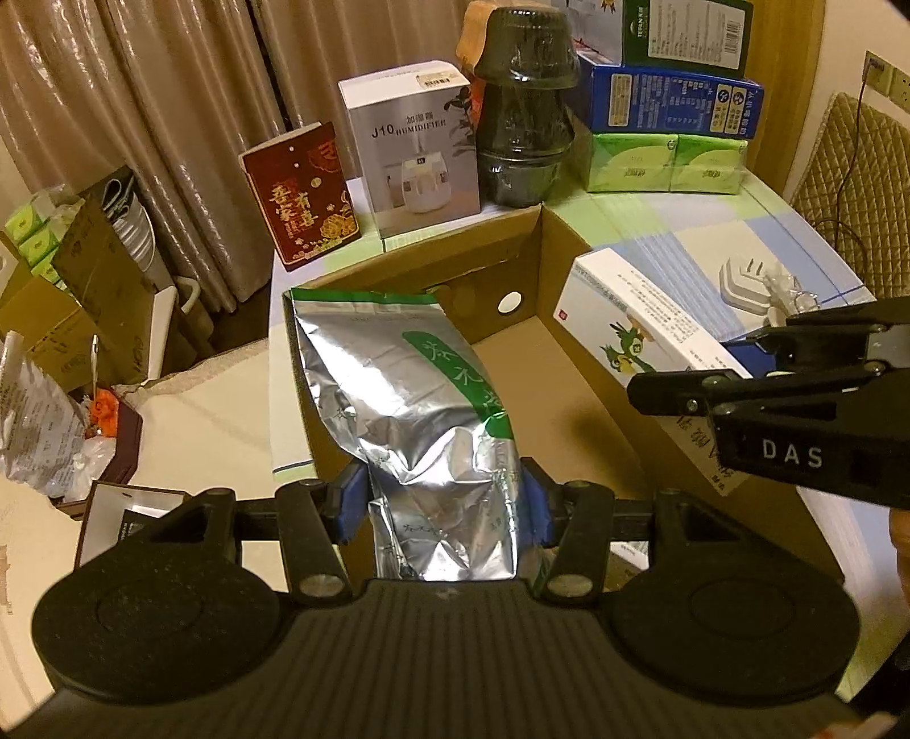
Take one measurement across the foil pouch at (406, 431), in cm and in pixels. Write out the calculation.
True size ≈ 5.4 cm
Edge pixels: (348, 454), (498, 397)
Size in the image = √((498 − 348)² + (454 − 397)²) = 160 px
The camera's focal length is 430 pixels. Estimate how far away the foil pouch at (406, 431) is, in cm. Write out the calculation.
Distance = focal length × true size / size in the image = 430 × 5.4 / 160 = 14.5 cm
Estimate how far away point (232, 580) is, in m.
0.056
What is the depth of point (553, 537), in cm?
9.8
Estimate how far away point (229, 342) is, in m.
1.494
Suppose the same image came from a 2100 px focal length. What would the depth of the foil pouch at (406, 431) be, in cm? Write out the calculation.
Distance = focal length × true size / size in the image = 2100 × 5.4 / 160 = 70.9 cm
